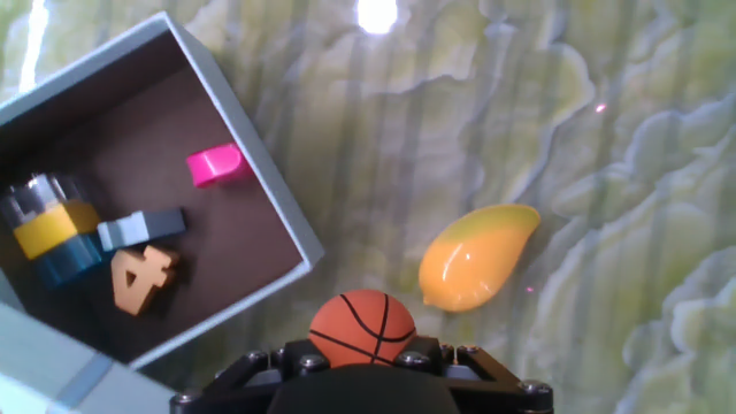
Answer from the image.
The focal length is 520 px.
### How much does the yellow-orange mango at x=474, y=259 measure along its longest side?
Options: 4.0 centimeters | 11.7 centimeters | 6.9 centimeters | 2.4 centimeters
6.9 centimeters

### Can the hand, opened 2 centimeters, get around the yellow-orange mango at x=474, y=259?
Options: Yes | No
No

### What is the true 3D distance from the yellow-orange mango at x=474, y=259 to the yellow-and-teal cylinder at x=52, y=235?
Options: 23.7 centimeters | 6.0 centimeters | 12.0 centimeters
23.7 centimeters

### Work out how far the yellow-and-teal cylinder at x=52, y=235 is from the camera's viewpoint.
Options: 16.0 centimeters | 29.3 centimeters | 98.1 centimeters | 53.6 centimeters
29.3 centimeters

